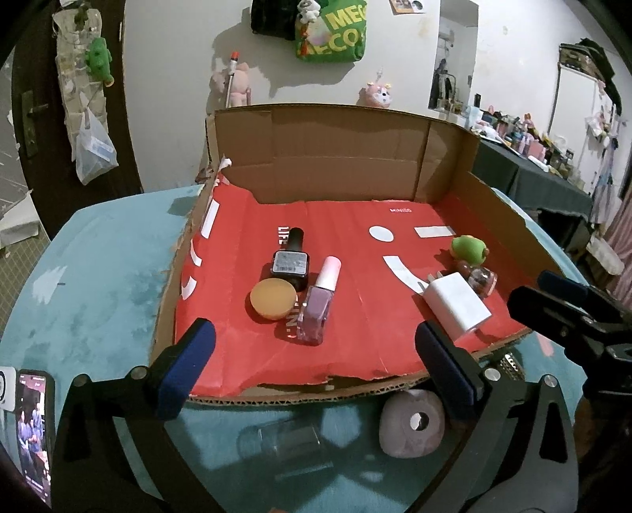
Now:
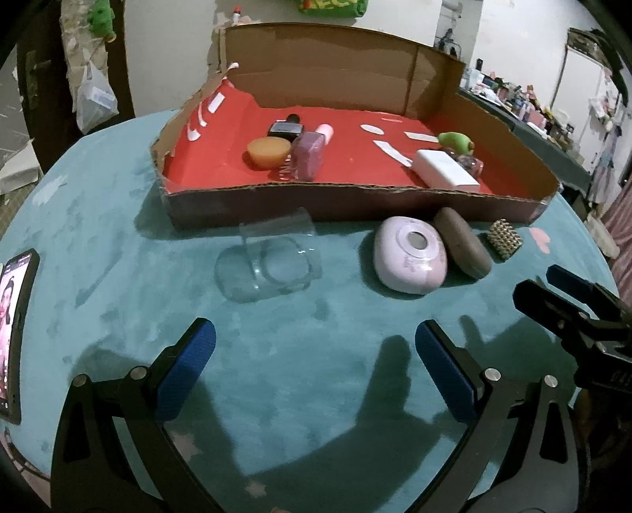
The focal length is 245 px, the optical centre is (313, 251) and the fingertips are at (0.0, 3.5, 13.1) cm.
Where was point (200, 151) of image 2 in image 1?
[198, 310]
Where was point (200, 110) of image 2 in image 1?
[192, 246]
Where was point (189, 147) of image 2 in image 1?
[186, 310]
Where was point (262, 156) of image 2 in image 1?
[267, 312]
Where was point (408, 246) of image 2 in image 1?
[409, 430]
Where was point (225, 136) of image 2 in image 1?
[224, 274]
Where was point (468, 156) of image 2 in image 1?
[481, 268]
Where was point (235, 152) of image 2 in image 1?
[237, 294]
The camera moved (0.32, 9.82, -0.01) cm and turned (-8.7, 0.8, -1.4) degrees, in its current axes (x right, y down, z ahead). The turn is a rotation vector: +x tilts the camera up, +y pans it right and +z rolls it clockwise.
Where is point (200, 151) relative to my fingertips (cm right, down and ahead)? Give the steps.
Match in image 1: (198, 310)
Lens distortion: too large to triangulate
Estimated depth ≈ 17.2 cm
Right of the camera ≈ -9.3 cm
Down from the camera ≈ -8.2 cm
Offset = (right, down, depth) - fingertips = (-9.3, -8.2, 17.2) - (0.0, 3.5, 13.1) = (-9.3, -11.7, 4.1) cm
If I closed now, would that point be between the fingertips? no
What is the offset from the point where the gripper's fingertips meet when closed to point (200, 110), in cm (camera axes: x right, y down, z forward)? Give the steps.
Match in image 1: (192, 246)
Lens distortion: too large to triangulate
Estimated depth ≈ 18.0 cm
Right of the camera ≈ -10.5 cm
Down from the camera ≈ -13.0 cm
Offset = (right, down, depth) - fingertips = (-10.5, -13.0, 18.0) - (0.0, 3.5, 13.1) = (-10.5, -16.5, 4.9) cm
If I closed now, would that point be between the fingertips? no
